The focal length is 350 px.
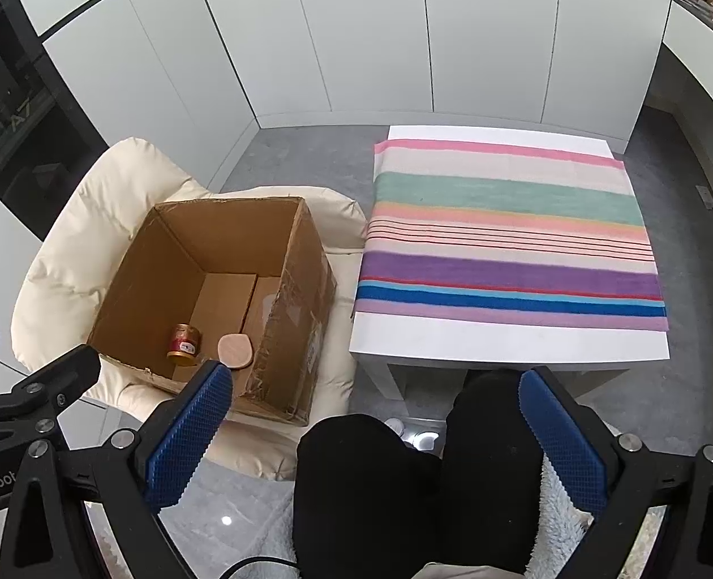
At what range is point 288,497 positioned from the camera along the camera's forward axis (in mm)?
447

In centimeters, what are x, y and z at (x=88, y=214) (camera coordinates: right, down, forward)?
(-52.0, -13.2, 51.6)

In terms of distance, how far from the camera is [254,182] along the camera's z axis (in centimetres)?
144.8

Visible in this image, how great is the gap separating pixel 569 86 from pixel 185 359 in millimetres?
1501

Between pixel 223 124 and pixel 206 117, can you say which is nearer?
pixel 206 117

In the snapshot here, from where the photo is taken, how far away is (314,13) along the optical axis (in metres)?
1.021

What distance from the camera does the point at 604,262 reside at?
502 millimetres

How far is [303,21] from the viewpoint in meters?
1.059

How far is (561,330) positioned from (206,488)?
1.039 meters

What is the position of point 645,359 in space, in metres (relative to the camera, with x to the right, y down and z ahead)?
(0.460, 0.123, 0.411)

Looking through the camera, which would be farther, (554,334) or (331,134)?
(331,134)

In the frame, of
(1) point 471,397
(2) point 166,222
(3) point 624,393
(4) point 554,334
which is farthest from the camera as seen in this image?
(3) point 624,393

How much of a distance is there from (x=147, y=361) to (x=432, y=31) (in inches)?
51.99

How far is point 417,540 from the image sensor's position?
0.998 feet

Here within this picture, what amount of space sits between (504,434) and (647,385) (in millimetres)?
828

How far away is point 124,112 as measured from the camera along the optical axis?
2.850 ft

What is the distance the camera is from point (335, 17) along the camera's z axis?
1.022m

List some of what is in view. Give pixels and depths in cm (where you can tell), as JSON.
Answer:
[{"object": "open cardboard box", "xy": [304, 271], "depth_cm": 46.2}, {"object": "cream padded chair", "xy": [66, 260]}, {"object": "red-and-gold jar", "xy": [184, 344], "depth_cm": 56.7}, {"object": "white low table", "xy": [507, 342], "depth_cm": 48.5}, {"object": "peach compact", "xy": [235, 349], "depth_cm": 57.8}, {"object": "striped cloth", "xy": [507, 237], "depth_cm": 56.4}]
